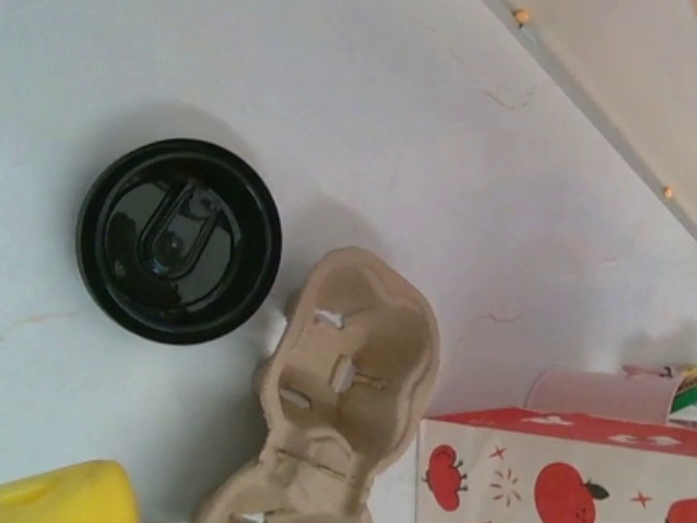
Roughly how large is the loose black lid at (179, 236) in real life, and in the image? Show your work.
Real span ~ 8.9 cm
Endpoints: (179, 139), (179, 344)
Span in the image = 344 - 139 = 205 px
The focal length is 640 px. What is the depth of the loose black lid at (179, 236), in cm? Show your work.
Distance = focal length * real span / span in the image = 640 * 8.9 / 205 = 27.8 cm
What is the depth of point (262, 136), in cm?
33.5
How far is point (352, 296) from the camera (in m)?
0.340
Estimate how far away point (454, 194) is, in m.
0.452
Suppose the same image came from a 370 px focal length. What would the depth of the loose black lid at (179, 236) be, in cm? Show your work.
Distance = focal length * real span / span in the image = 370 * 8.9 / 205 = 16.1 cm
